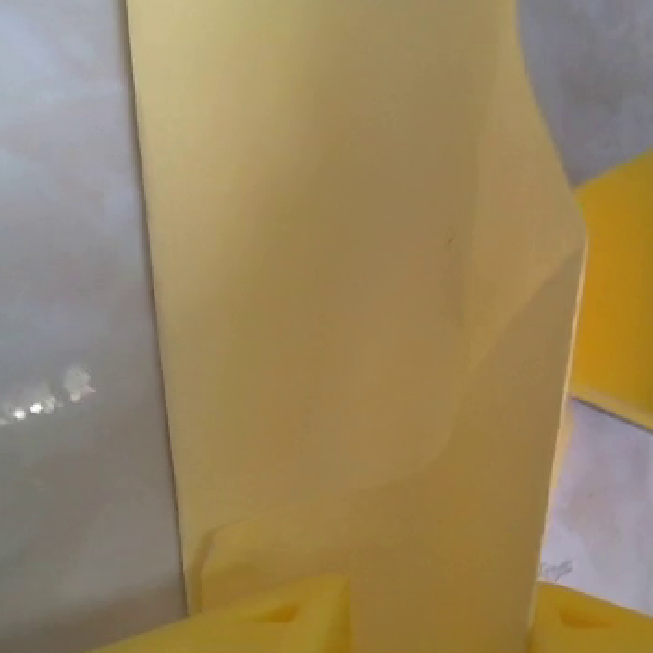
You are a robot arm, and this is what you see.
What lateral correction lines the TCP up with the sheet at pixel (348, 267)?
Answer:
0.6 in left
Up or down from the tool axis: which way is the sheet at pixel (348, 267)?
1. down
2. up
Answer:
2. up
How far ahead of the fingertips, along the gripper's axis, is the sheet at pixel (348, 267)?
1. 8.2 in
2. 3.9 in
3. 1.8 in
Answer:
3. 1.8 in
